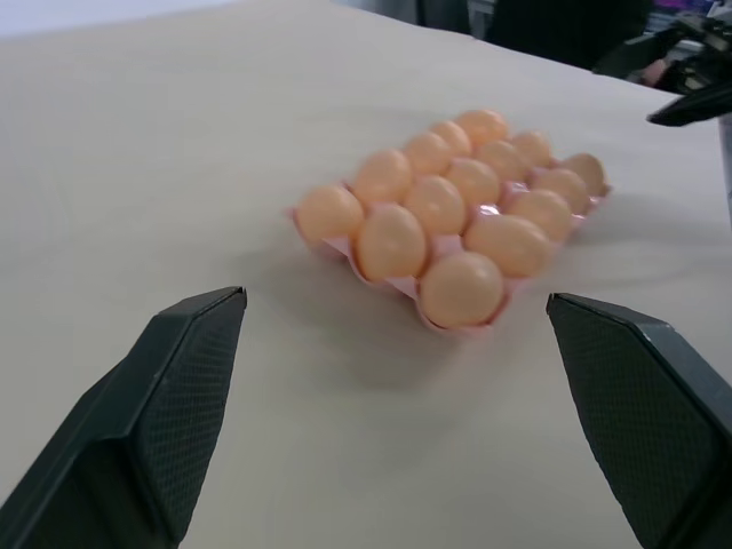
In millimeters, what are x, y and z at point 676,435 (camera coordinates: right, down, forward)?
(44, 23, 63)

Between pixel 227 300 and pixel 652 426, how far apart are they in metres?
0.077

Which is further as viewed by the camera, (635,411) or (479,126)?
(479,126)

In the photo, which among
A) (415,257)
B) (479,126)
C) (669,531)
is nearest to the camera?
(669,531)

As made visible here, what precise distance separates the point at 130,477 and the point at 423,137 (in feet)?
0.971

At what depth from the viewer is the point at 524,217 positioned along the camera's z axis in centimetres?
27.7

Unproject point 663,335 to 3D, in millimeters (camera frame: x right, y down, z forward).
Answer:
(48, 10, 71)

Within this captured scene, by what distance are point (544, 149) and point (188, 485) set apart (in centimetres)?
35.5

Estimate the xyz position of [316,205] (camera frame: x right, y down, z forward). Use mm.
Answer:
(-28, -41, 260)

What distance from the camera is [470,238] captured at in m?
0.271

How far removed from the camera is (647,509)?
6.8cm

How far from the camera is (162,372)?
6.4 centimetres

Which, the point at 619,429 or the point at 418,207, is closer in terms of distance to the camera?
the point at 619,429

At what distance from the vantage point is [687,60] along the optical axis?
1.072 feet

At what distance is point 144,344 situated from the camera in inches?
2.73

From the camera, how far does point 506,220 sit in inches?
10.52

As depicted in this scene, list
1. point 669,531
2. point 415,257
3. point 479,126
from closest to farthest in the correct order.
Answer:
point 669,531, point 415,257, point 479,126

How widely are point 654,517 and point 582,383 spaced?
26 mm

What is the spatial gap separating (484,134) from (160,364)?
328mm

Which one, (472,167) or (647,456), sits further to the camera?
(472,167)

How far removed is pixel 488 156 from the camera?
1.024ft

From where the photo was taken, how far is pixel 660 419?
0.065m
